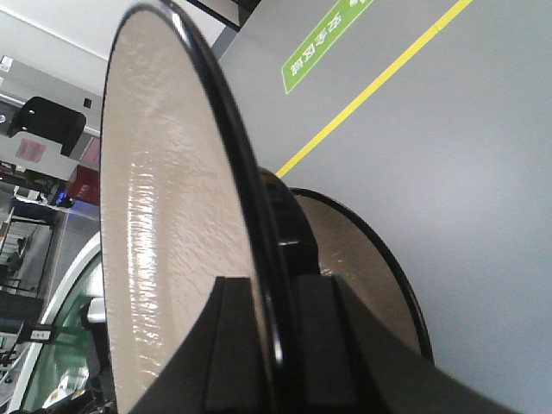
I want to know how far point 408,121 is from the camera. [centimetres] It's about 164.9 cm away.
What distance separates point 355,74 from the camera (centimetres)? It's about 200.2 cm away.
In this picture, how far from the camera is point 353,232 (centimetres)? I'd estimate 32.7 cm.
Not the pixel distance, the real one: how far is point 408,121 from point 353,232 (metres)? ~1.431 m
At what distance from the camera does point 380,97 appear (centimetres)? Roughly 182.2 cm.
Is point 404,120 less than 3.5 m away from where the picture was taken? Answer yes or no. yes
